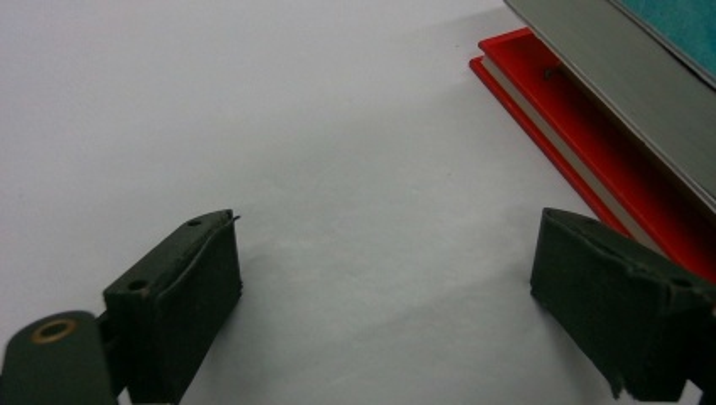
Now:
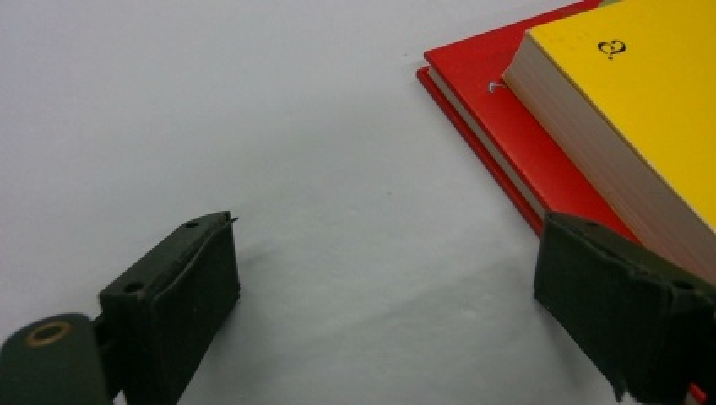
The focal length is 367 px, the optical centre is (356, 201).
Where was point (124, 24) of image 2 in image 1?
[188, 16]
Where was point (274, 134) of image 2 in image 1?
[333, 117]
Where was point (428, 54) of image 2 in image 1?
[482, 44]
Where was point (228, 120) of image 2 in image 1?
[289, 104]
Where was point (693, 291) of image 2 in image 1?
on the gripper
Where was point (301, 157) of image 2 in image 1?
[360, 139]
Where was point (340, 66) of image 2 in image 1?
[394, 56]
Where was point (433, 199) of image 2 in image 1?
[490, 181]
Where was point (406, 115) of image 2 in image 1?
[460, 102]
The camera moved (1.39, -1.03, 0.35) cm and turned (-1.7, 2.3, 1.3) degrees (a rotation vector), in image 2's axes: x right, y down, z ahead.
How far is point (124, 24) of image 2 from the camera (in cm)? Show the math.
Match in image 1: (188, 16)
Lens distortion: small
Corrected for the turn = (188, 16) rotated by (1.7, -2.3, -1.3) degrees = (163, 2)
Parallax in x = 163 − 124 = 39 px
Pixels from centre = 163 − 356 = -193 px
Depth = (focal length × move right − pixels from centre × move ahead) ÷ parallax = (367 × 1.39 − (-193) × 0.35) ÷ 39 = (510.13 − (-67.55)) ÷ 39 = 577.68 ÷ 39 = 14.8 cm
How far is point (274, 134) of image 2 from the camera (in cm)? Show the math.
Match in image 1: (333, 117)
Lens distortion: small
Corrected for the turn = (333, 117) rotated by (1.7, -2.3, -1.3) degrees = (316, 106)
Parallax in x = 316 − 274 = 42 px
Pixels from centre = 316 − 356 = -40 px
Depth = (focal length × move right − pixels from centre × move ahead) ÷ parallax = (367 × 1.39 − (-40) × 0.35) ÷ 42 = (510.13 − (-14)) ÷ 42 = 524.13 ÷ 42 = 12.5 cm
